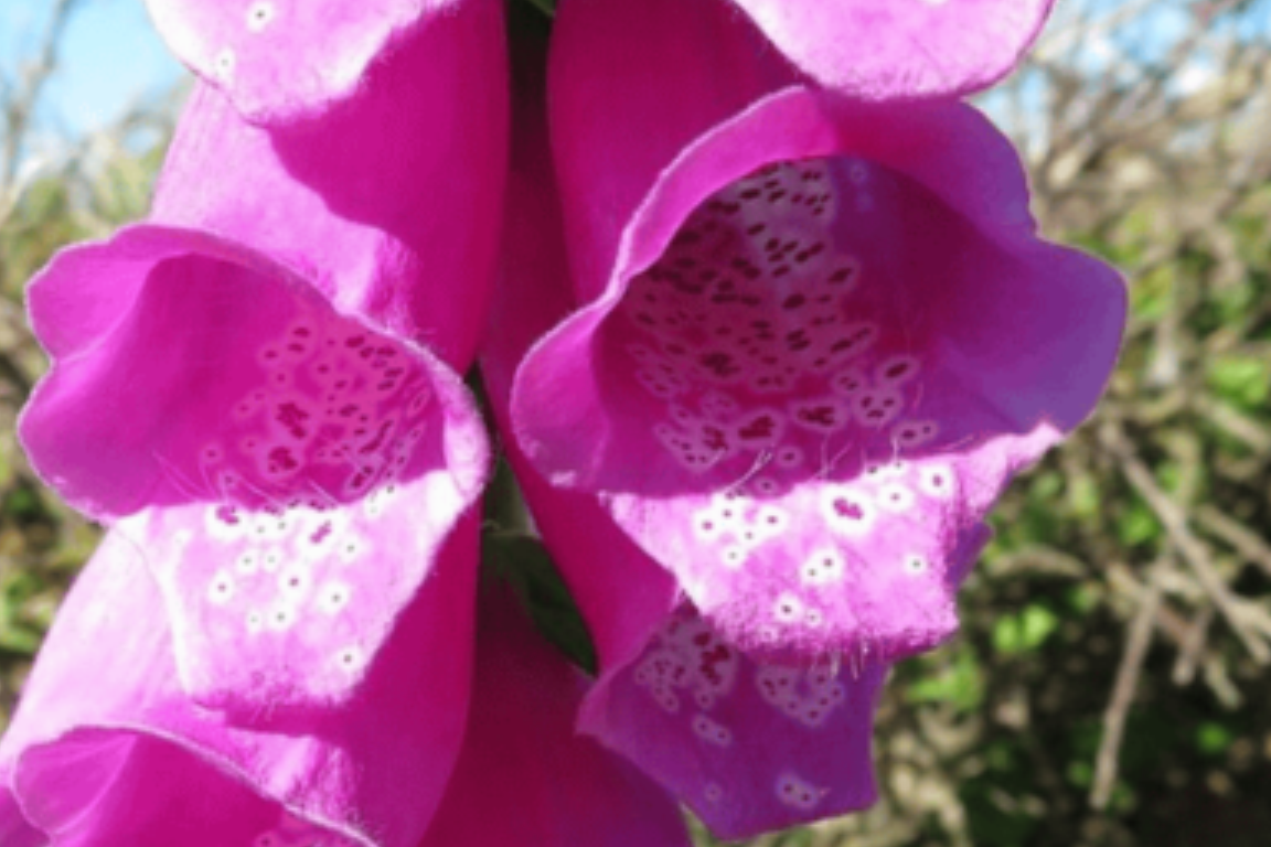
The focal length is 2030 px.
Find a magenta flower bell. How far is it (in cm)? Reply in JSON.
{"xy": [647, 617], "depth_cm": 11.4}
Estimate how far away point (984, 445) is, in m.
0.11
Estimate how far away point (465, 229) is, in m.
0.12
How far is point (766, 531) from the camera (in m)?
0.11
